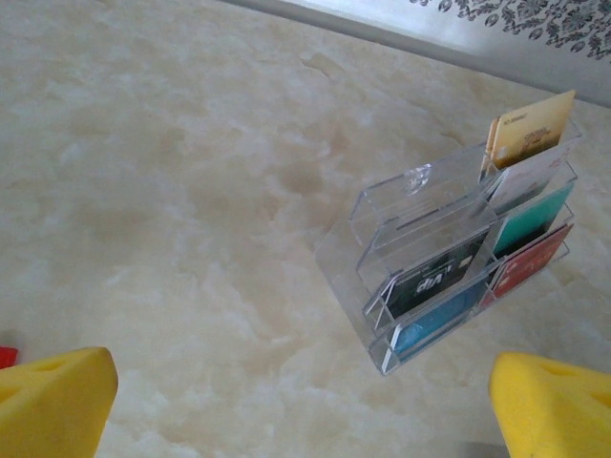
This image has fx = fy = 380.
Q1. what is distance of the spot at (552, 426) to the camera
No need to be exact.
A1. 7cm

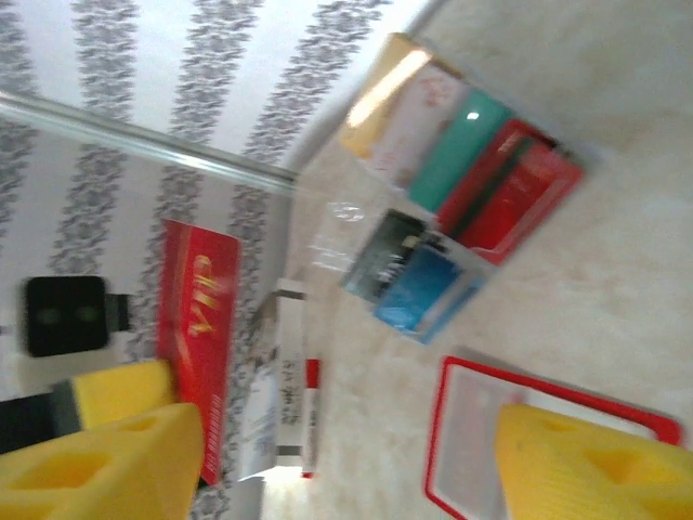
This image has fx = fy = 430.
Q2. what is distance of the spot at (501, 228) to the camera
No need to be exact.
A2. 29cm

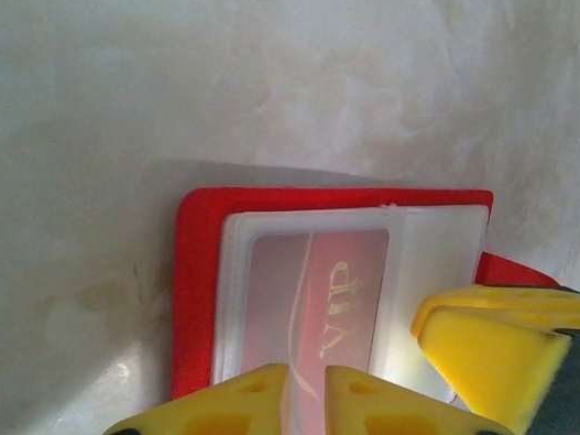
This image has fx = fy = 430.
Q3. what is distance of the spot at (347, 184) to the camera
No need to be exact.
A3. 14cm

